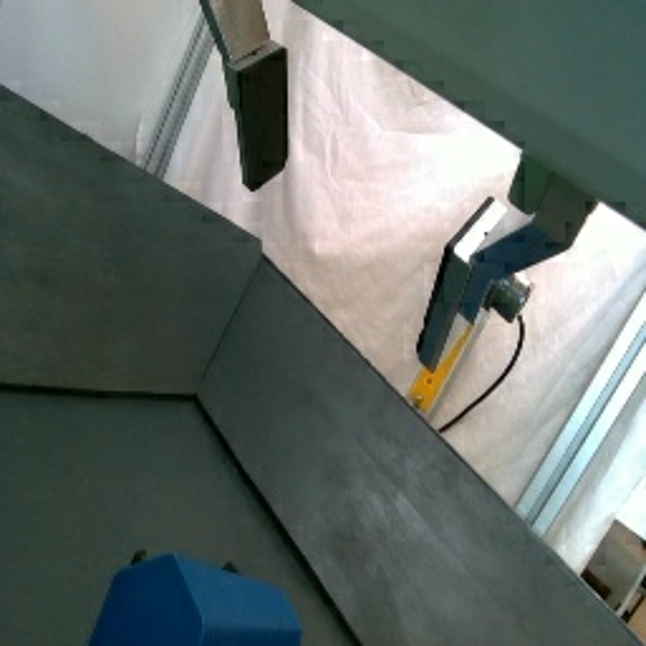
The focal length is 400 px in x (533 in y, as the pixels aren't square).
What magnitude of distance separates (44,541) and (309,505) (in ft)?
0.825

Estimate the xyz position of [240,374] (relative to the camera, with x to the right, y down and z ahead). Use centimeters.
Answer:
(-10.0, 4.9, 53.1)

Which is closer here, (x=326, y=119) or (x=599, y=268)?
(x=599, y=268)

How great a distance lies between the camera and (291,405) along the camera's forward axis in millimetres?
509

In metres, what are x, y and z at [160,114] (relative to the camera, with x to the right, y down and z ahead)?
(-0.382, -0.390, 0.966)

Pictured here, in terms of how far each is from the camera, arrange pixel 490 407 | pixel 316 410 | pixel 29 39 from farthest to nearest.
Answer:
pixel 29 39 → pixel 490 407 → pixel 316 410

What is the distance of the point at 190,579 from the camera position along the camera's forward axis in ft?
0.520

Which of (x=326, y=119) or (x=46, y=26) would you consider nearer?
(x=326, y=119)

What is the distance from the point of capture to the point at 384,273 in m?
0.638

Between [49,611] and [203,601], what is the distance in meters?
0.157

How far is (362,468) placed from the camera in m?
0.466

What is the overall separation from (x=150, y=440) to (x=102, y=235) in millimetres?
174

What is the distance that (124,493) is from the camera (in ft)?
1.128

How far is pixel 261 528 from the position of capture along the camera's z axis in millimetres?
422

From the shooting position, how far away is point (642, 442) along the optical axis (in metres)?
0.450

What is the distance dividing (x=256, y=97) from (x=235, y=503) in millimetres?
358

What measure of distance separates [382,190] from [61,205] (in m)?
0.462

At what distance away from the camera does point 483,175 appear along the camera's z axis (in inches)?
23.05

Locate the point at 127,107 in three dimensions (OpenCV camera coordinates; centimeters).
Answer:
(-45.7, -39.9, 95.3)

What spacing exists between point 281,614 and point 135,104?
0.994 m

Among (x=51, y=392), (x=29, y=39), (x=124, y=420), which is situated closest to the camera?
(x=51, y=392)

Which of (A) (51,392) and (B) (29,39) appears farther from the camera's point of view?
(B) (29,39)

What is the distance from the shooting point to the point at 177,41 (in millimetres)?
971
